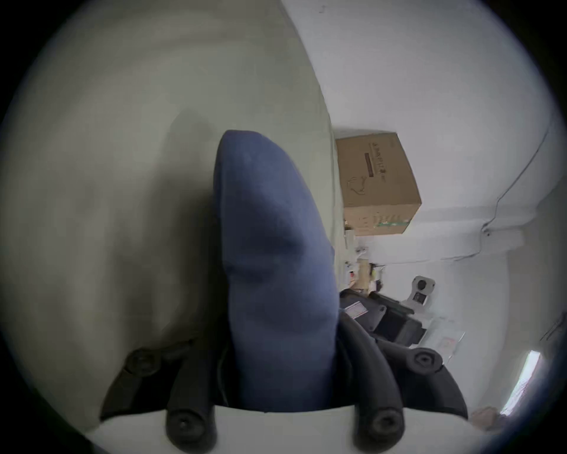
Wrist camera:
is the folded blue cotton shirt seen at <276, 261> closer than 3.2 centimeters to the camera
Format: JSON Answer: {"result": false}
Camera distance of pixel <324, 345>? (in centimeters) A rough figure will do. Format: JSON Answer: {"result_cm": 6}
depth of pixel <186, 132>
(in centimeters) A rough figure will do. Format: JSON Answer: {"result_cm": 7}
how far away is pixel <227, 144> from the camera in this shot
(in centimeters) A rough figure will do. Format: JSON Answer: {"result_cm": 6}
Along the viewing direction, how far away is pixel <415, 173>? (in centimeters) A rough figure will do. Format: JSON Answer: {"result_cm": 124}
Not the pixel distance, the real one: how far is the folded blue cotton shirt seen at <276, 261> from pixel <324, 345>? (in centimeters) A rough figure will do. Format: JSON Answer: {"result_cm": 4}
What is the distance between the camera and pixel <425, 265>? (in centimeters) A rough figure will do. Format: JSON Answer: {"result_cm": 239}
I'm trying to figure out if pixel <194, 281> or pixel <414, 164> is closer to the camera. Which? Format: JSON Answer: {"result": "pixel <194, 281>"}
